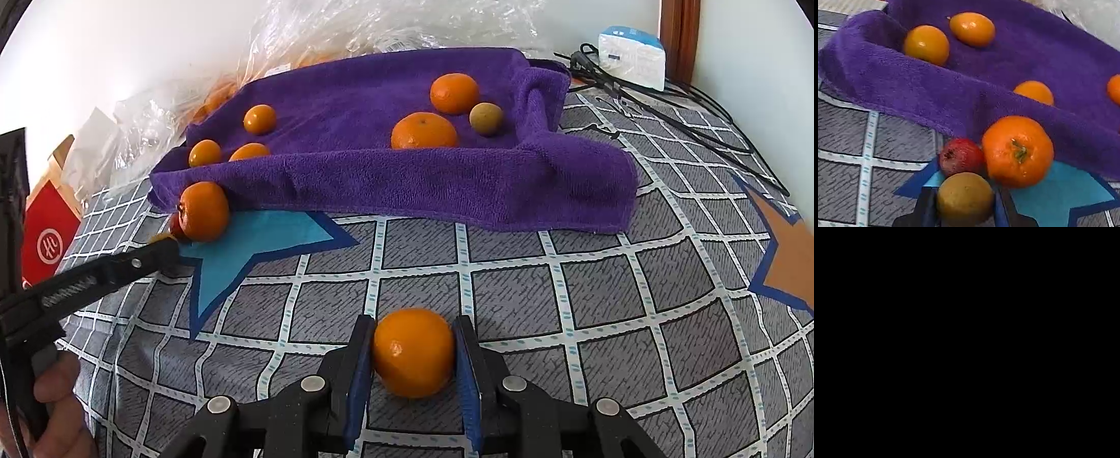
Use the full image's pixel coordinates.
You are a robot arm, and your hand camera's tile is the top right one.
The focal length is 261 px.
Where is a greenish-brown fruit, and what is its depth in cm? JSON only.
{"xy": [965, 202], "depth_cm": 10.8}
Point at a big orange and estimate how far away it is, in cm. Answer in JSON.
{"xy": [1017, 151], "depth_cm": 13.2}
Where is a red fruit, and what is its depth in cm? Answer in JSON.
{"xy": [961, 157], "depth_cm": 13.6}
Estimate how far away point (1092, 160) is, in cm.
17.8
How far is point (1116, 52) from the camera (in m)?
0.318
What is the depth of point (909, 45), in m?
0.173
